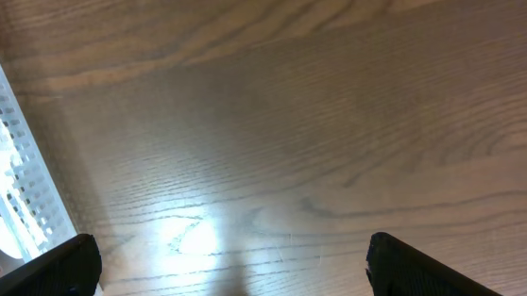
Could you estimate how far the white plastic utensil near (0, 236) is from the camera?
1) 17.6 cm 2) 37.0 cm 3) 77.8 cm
2)

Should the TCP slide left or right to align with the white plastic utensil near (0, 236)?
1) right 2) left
2)

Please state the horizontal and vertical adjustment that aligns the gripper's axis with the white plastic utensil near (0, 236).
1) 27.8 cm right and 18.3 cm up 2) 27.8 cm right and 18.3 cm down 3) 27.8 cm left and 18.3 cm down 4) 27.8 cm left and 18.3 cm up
3)

